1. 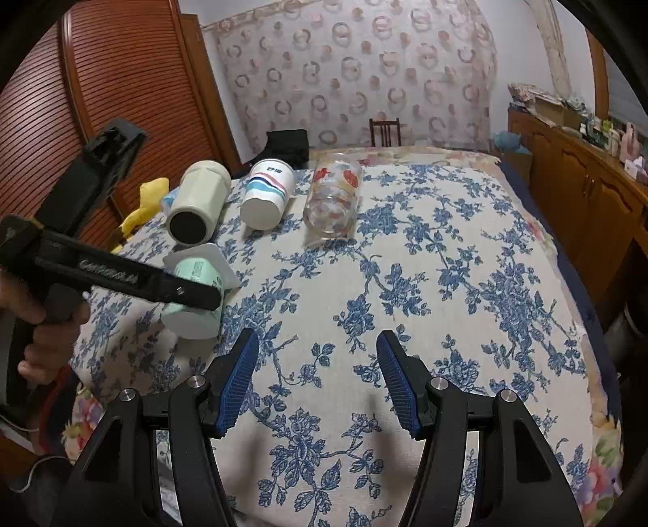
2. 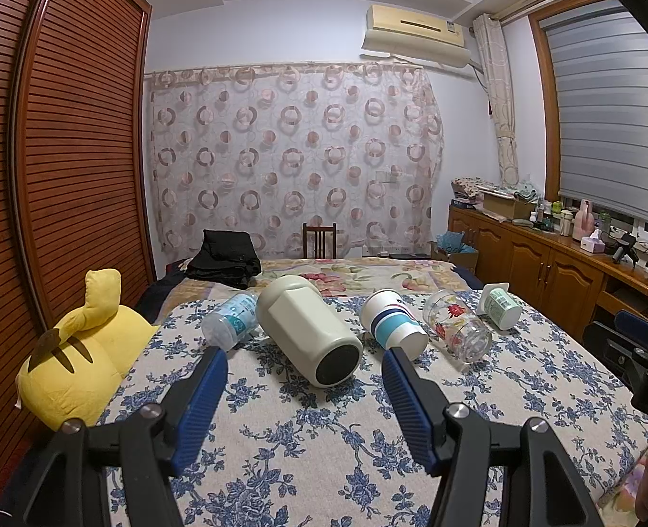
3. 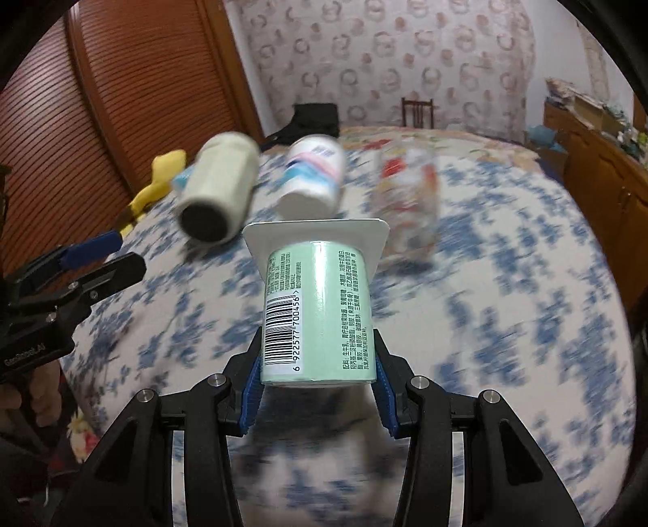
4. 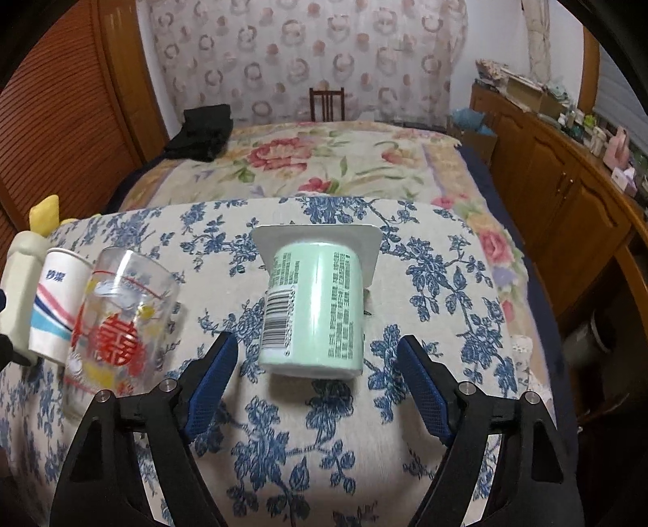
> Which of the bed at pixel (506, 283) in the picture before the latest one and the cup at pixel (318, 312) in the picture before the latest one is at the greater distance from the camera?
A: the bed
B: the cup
A
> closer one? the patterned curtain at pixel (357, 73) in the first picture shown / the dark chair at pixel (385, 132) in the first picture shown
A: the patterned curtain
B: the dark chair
A
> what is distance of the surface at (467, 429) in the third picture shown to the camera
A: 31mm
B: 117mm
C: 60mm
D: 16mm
C
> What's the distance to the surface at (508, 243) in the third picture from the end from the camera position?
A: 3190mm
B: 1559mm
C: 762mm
B
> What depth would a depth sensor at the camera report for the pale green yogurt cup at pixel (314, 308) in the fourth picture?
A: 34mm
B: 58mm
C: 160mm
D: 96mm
D
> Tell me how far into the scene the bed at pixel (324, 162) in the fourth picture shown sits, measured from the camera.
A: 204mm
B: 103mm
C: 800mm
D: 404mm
C
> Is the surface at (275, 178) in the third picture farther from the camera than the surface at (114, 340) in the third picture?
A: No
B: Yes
B
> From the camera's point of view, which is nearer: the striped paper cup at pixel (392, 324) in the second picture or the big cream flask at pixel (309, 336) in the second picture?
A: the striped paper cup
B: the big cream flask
B
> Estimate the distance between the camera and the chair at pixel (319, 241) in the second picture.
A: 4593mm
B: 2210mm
B
